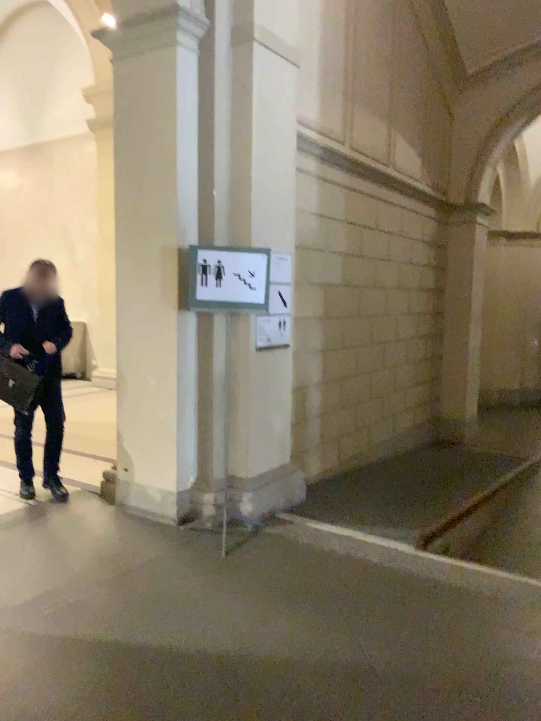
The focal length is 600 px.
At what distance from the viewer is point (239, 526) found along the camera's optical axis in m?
3.88

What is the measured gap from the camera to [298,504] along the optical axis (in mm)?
4398

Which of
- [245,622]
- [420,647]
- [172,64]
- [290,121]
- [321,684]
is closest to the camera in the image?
[321,684]

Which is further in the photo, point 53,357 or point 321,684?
point 53,357

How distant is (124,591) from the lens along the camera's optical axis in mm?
3062

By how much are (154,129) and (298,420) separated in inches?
95.4

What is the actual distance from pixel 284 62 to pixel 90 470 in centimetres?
346

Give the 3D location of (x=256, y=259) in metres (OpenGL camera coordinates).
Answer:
(-0.09, 0.62, -3.72)

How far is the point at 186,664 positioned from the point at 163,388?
6.04ft

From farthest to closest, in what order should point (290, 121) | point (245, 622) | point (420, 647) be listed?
point (290, 121)
point (245, 622)
point (420, 647)

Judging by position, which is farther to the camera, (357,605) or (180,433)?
(180,433)

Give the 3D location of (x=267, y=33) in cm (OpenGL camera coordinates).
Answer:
(-3, 216, -399)

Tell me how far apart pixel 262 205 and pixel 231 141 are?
46 centimetres

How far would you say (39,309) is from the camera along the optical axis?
4.23 metres

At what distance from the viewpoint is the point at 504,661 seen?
2508 mm

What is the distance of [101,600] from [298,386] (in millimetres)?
2375

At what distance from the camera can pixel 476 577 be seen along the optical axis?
3250 millimetres

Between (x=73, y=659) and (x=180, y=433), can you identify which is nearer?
(x=73, y=659)

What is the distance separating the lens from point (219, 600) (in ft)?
9.86

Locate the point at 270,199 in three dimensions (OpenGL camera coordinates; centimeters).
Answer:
(-1, 108, -410)

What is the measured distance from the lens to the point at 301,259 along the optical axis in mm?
4871

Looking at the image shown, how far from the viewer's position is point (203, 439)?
405cm

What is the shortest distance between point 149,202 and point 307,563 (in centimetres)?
243
